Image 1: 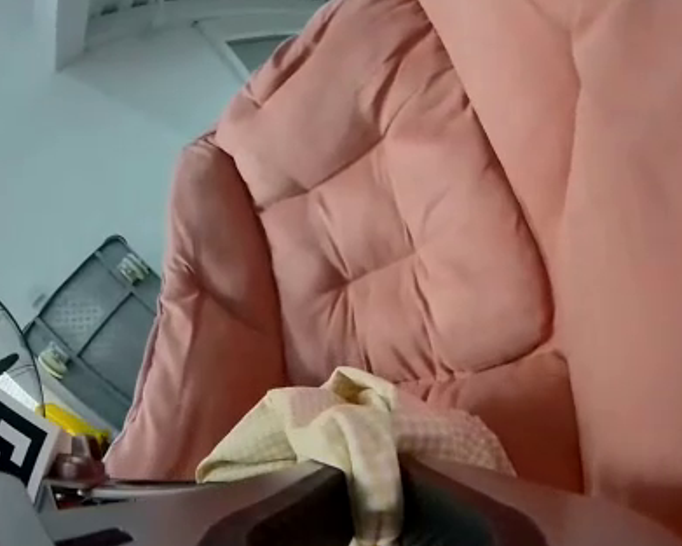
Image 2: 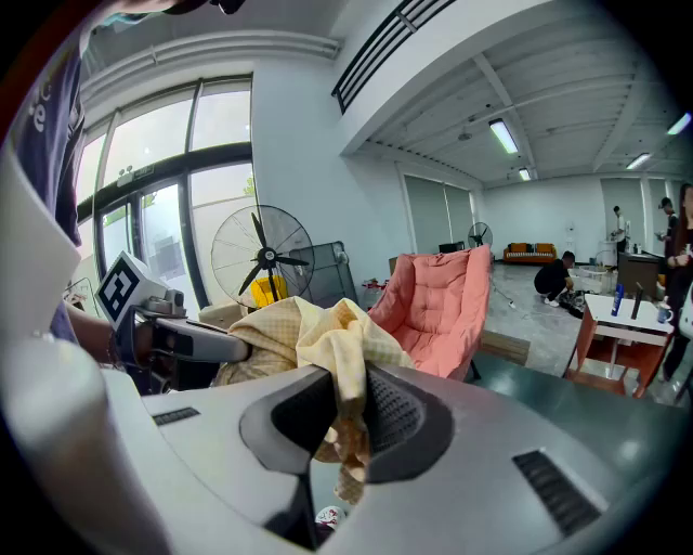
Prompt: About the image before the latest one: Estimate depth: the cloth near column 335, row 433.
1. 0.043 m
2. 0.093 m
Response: 2

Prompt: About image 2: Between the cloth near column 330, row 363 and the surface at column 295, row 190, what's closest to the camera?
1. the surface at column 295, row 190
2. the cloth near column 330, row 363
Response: 2

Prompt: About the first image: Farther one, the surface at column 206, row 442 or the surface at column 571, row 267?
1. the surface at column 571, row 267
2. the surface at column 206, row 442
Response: 2

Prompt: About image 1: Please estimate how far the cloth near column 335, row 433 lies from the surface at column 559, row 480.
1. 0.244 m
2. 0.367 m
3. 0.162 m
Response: 3

